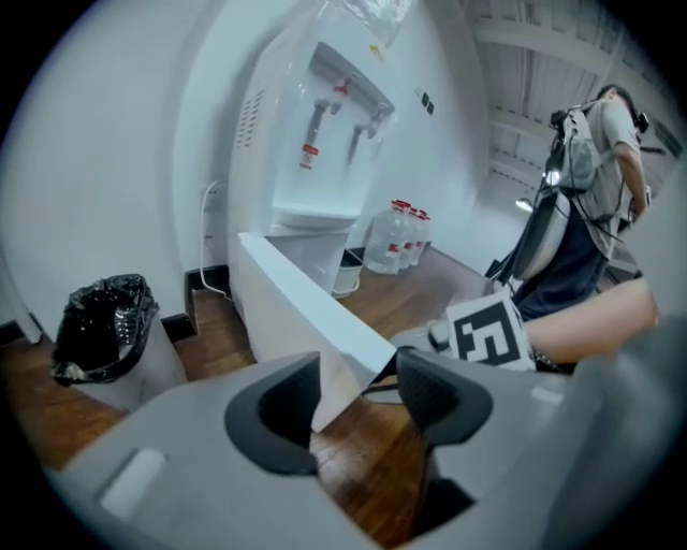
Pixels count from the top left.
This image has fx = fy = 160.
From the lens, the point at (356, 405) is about 39.0 cm away.
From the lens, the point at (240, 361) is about 38.2 cm away.
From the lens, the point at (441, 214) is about 196.8 cm away.
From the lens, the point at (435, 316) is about 84.8 cm away.
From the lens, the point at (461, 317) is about 13.4 cm away.
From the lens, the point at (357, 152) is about 32.6 cm away.
